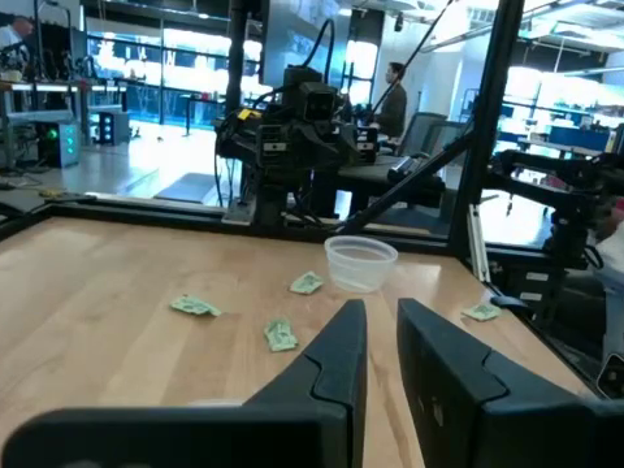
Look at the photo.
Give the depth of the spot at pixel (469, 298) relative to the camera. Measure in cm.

The depth is 62.0 cm.

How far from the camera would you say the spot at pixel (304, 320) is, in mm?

The depth is 500 mm.

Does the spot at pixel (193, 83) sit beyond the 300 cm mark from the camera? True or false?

true

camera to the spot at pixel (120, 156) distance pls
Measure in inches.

Roughly 201.1 in from the viewpoint.

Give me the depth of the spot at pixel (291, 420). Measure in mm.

About 34 mm.

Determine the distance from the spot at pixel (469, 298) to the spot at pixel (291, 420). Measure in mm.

638 mm

